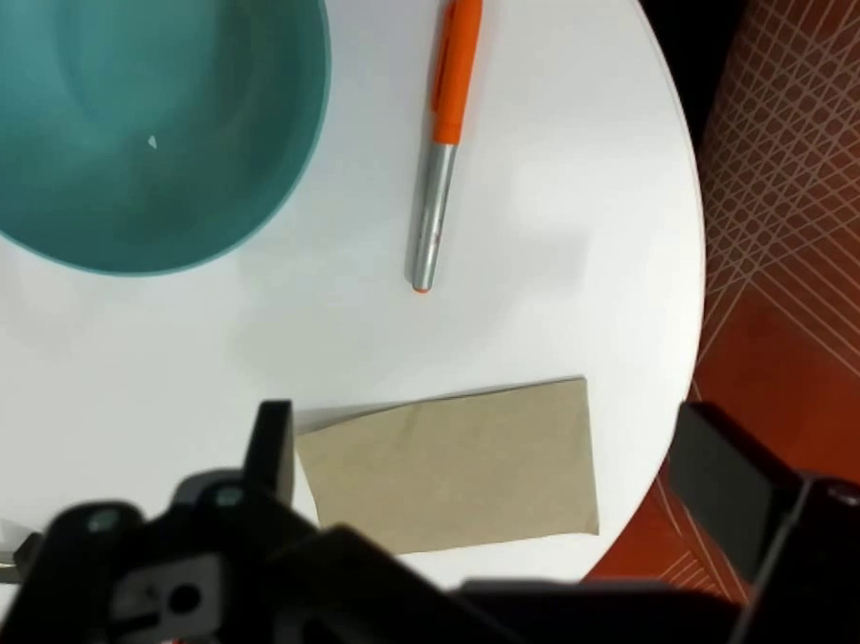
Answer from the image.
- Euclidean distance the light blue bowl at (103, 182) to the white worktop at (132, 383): 12 cm
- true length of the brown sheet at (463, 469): 17 cm
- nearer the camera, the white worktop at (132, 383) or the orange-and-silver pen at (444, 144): the orange-and-silver pen
